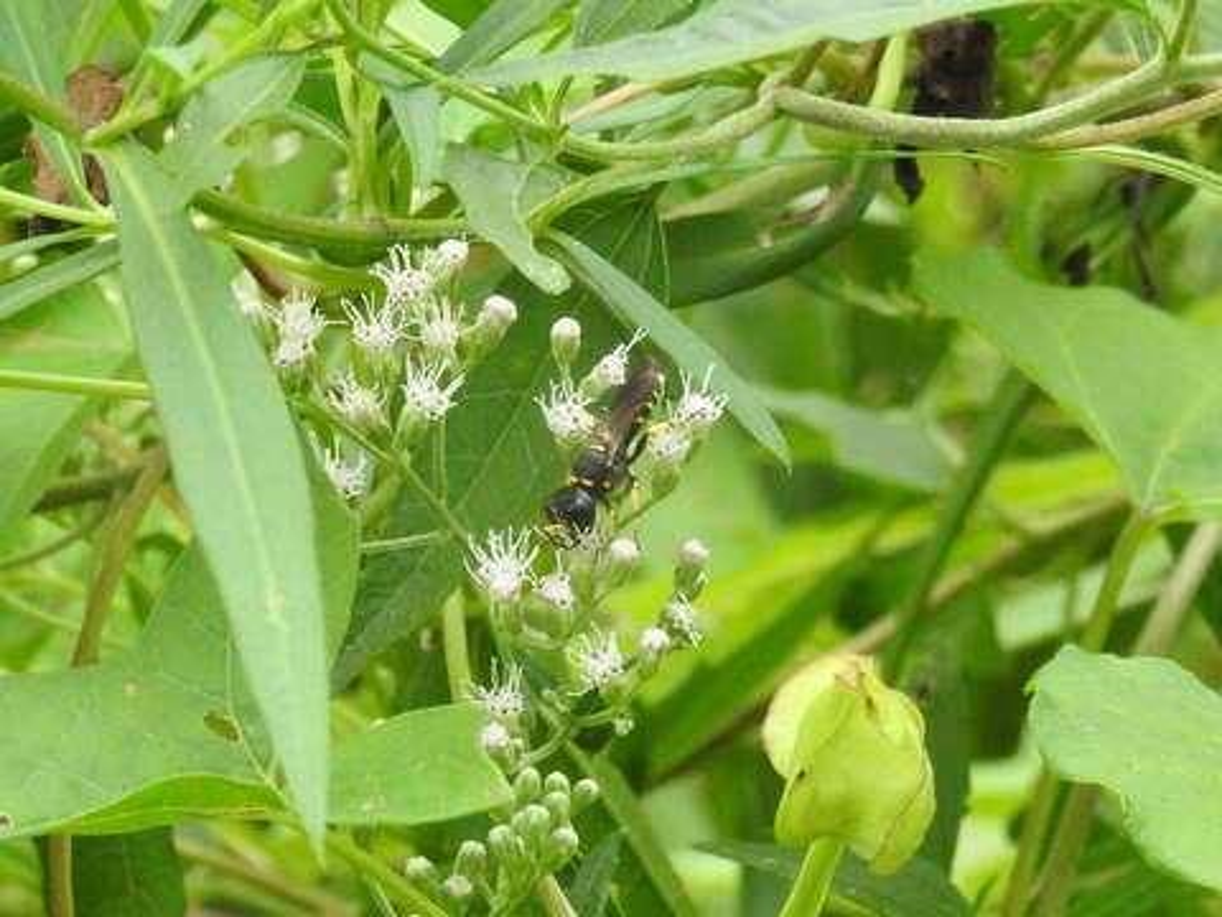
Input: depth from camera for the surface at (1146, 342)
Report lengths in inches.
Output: Approx. 19.5 in.
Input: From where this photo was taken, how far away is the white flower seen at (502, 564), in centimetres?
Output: Approx. 37.6 cm.
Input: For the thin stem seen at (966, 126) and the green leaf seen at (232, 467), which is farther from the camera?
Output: The thin stem.
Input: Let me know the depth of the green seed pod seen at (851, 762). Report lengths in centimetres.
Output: Approx. 35.4 cm.
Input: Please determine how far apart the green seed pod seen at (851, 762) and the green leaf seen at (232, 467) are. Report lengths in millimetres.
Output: Approx. 64 mm.
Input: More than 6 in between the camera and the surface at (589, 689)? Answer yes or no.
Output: Yes.
